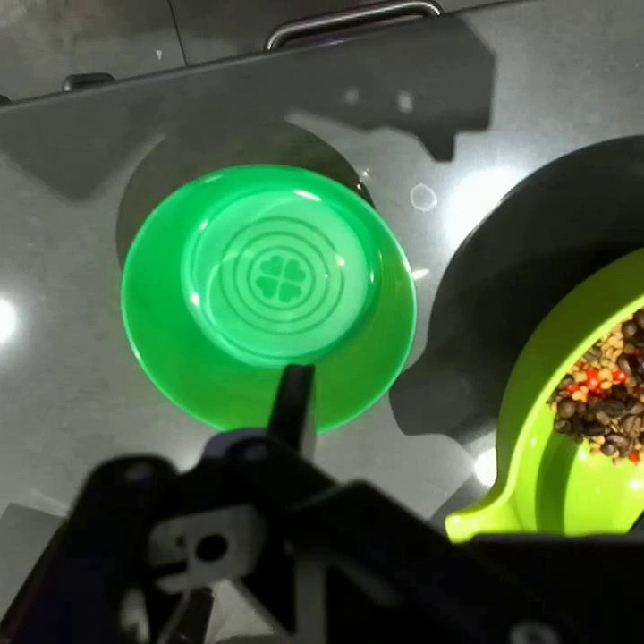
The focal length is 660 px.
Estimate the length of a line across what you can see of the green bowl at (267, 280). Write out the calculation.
True size ≈ 12.0 cm
Opposite edges: (121, 295), (415, 300)
Apparent size = √((415 − 121)² + (300 − 295)²) = 294 px
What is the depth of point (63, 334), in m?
0.325
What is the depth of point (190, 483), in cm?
11.3
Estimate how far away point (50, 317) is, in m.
0.322
